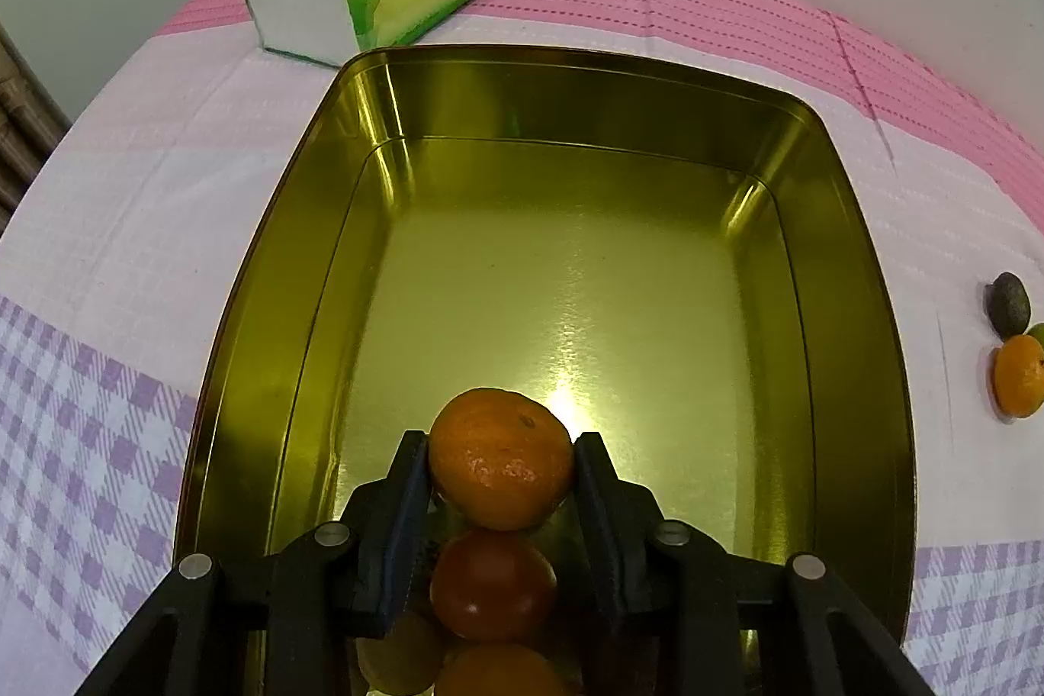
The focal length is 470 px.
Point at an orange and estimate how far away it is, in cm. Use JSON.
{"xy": [499, 452], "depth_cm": 10.1}
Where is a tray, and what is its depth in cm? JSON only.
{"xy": [639, 245], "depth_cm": 16.3}
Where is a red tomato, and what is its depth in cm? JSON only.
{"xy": [490, 586], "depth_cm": 9.7}
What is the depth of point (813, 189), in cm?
13.9
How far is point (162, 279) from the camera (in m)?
0.164
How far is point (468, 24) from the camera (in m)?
0.235
